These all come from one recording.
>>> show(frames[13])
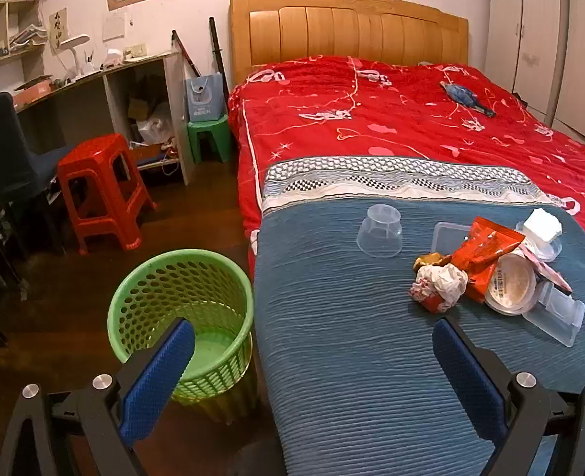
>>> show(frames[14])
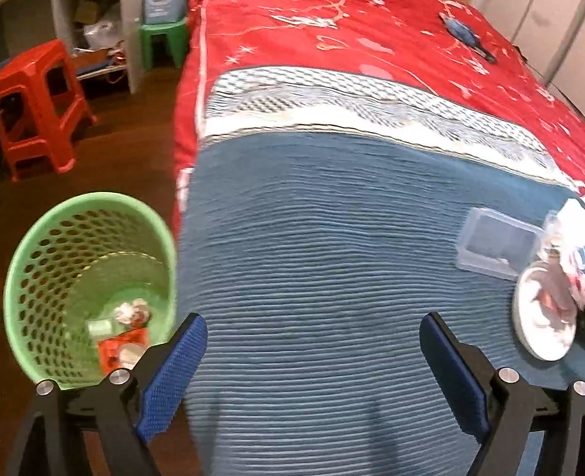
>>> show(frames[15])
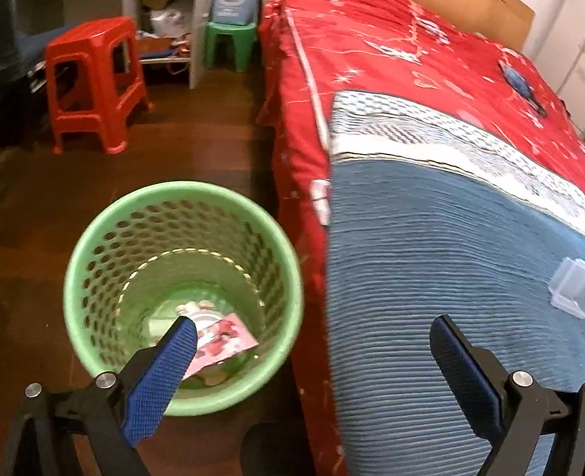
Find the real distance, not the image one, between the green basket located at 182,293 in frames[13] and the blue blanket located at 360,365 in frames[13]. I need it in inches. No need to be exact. 18
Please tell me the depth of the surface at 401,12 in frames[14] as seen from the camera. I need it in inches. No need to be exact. 39
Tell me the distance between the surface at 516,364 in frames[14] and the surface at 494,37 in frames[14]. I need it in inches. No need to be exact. 64
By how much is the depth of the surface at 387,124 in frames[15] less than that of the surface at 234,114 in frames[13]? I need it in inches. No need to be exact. 39
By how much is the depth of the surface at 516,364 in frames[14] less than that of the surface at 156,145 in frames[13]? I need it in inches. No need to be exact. 53
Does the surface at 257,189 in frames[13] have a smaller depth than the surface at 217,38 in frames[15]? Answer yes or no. yes
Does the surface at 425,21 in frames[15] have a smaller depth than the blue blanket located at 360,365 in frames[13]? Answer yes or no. no
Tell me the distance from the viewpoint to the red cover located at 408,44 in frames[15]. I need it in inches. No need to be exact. 29
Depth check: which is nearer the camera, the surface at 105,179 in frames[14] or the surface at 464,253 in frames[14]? surface at 464,253 in frames[14]
